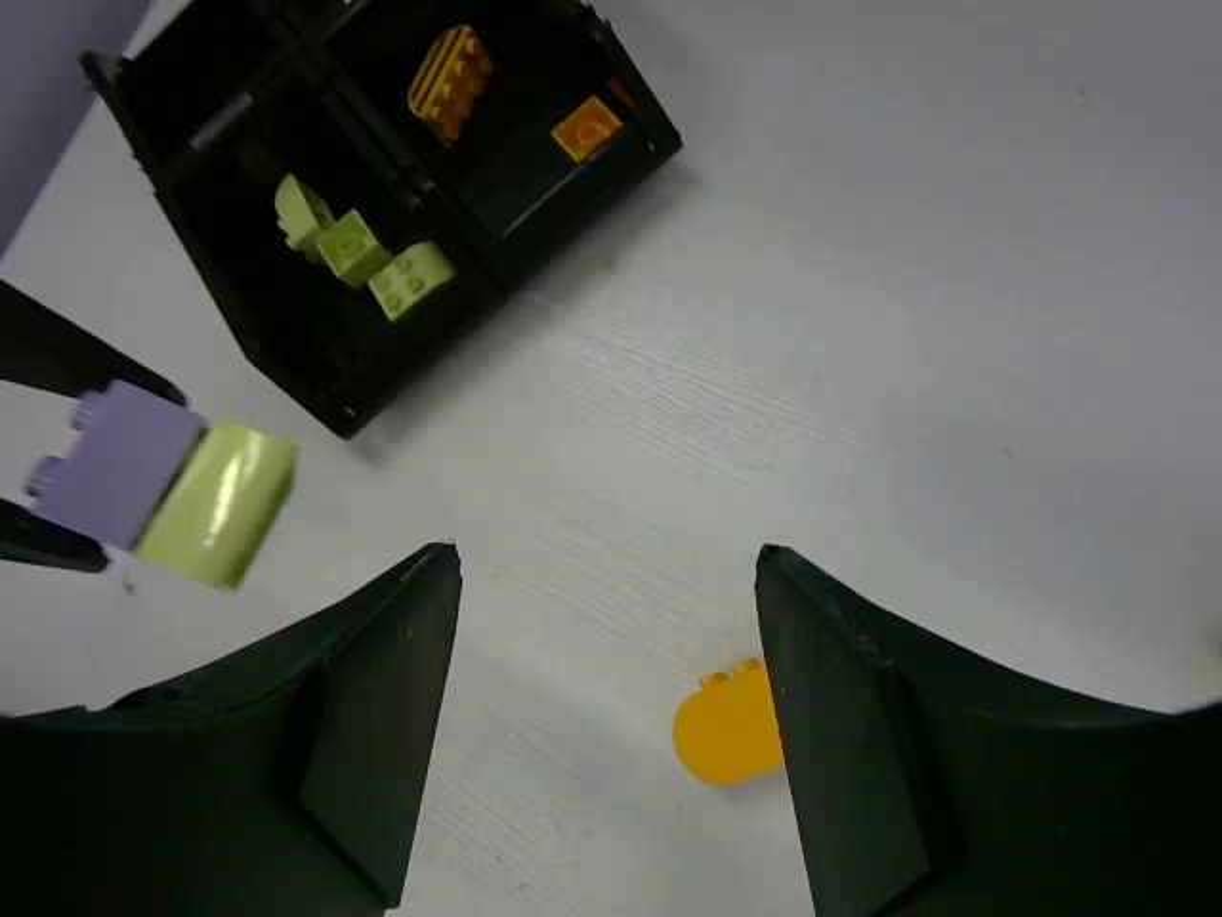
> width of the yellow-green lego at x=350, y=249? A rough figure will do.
33 mm
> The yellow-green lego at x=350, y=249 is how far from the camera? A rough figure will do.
444 mm
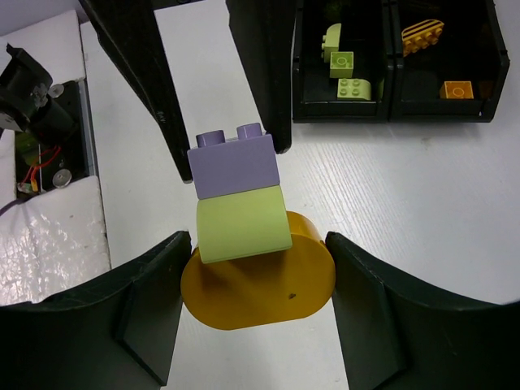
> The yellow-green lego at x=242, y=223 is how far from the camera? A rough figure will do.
111 mm
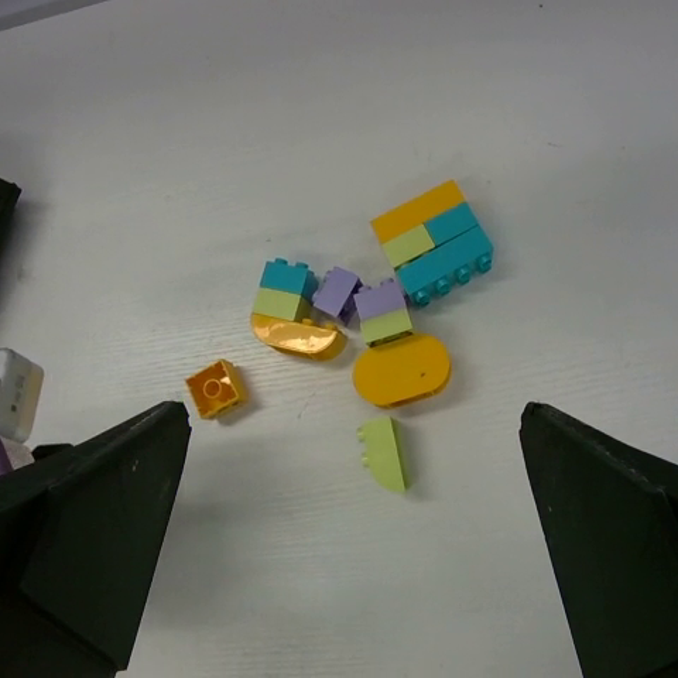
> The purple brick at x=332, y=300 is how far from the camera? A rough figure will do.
374 mm
